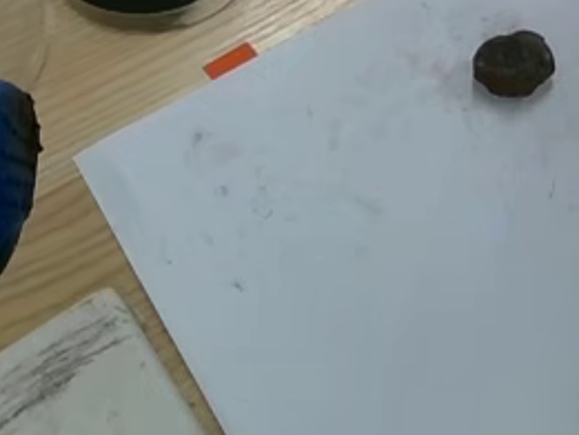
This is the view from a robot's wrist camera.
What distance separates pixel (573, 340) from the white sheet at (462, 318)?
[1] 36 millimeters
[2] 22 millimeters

1

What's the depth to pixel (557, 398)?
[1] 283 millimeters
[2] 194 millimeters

1

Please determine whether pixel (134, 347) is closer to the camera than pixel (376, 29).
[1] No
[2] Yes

2

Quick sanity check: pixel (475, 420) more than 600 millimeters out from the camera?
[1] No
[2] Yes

1

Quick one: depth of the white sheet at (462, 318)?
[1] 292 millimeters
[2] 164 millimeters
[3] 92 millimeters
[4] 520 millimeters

1

